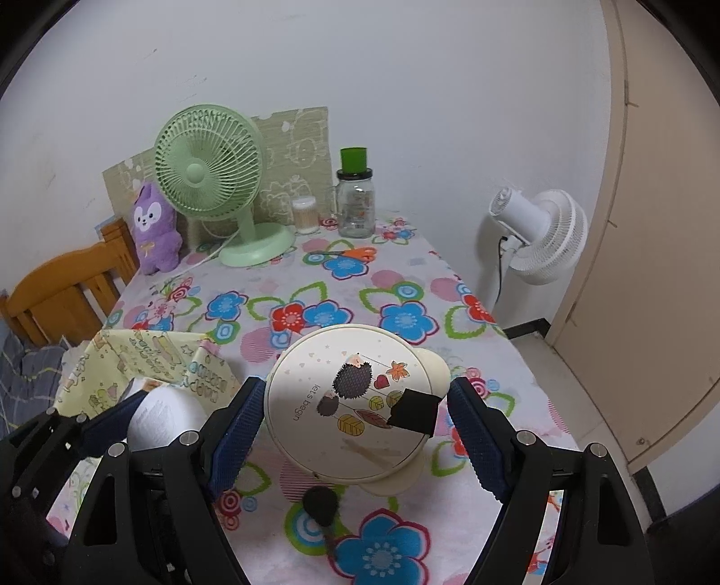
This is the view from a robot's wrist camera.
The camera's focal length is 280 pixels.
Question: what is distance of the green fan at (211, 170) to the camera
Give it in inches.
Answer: 13.6 inches

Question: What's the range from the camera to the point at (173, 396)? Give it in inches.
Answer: 4.0 inches

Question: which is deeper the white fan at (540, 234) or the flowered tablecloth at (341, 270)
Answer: the white fan

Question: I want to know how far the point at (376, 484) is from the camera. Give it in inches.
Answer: 3.5 inches

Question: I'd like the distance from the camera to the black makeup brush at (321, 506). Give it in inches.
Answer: 7.7 inches

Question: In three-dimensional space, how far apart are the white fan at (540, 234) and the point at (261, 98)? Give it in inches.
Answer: 29.3 inches

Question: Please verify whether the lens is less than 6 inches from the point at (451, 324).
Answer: no

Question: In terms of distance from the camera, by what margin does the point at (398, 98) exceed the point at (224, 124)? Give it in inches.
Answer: 7.7 inches

